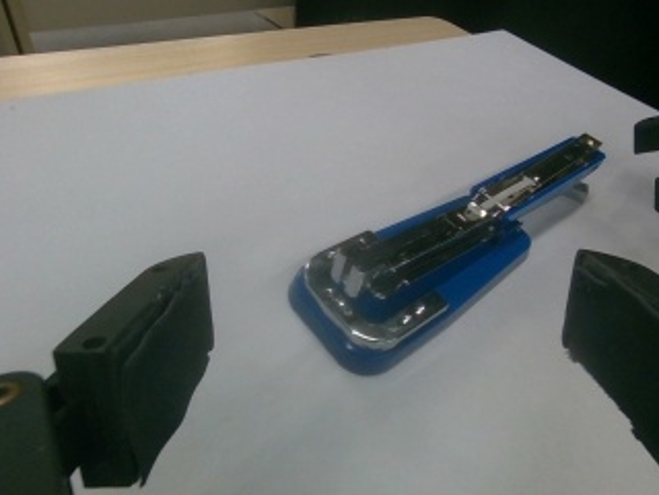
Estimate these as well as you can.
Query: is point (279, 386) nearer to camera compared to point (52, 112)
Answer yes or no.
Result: Yes.
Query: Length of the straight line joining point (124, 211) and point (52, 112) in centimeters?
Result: About 9.7 cm.
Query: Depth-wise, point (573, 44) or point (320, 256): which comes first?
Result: Point (320, 256).
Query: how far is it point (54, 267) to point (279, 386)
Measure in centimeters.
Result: About 10.8 cm.
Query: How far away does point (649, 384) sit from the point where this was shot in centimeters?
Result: About 7.1 cm.
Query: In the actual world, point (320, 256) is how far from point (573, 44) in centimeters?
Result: About 80.2 cm.
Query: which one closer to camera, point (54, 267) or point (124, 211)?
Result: Point (54, 267).
